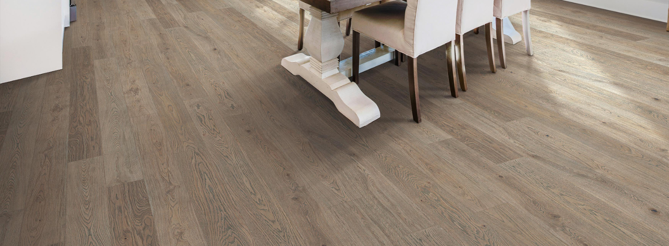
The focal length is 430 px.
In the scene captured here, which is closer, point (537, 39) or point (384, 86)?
point (384, 86)

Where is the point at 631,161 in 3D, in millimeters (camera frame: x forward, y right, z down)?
(1892, 1298, 168)

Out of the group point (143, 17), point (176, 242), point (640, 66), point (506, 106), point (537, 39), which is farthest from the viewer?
point (143, 17)

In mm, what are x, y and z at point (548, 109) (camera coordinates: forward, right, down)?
(2311, 1145, -72)

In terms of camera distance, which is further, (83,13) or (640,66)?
(83,13)

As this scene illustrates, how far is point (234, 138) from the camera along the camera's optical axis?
6.93 ft

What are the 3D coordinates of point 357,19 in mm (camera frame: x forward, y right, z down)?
(2324, 121, -554)

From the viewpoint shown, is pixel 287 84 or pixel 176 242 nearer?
pixel 176 242

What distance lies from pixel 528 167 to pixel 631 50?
1812mm

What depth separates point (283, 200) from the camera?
1.71 metres

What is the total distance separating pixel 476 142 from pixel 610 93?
1026mm

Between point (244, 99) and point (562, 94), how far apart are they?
1.81 metres

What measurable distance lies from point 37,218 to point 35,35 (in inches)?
66.3

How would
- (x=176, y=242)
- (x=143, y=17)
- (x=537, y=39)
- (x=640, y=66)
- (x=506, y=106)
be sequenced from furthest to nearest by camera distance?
(x=143, y=17) → (x=537, y=39) → (x=640, y=66) → (x=506, y=106) → (x=176, y=242)

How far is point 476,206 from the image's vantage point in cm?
167

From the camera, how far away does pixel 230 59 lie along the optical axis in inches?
118

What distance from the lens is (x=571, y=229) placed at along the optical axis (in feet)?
5.07

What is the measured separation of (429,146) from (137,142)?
54.8 inches

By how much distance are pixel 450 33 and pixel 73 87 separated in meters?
2.21

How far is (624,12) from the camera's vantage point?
12.4 ft

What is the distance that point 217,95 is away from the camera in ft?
8.24

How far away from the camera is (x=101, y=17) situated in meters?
3.91

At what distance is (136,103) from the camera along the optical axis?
2.43 m
